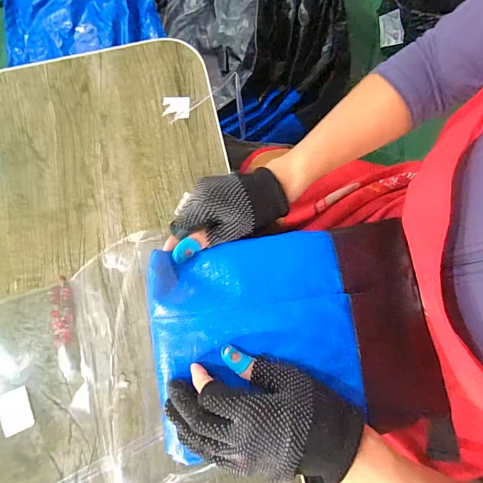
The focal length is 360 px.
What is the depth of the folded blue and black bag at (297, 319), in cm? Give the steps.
Endpoints: (150, 326), (427, 326)
True size ≈ 25.2 cm
Apparent size = 427 − 150 = 277 px
Depth = focal length × true size / apparent size = 360 × 25.2 / 277 = 32.8 cm
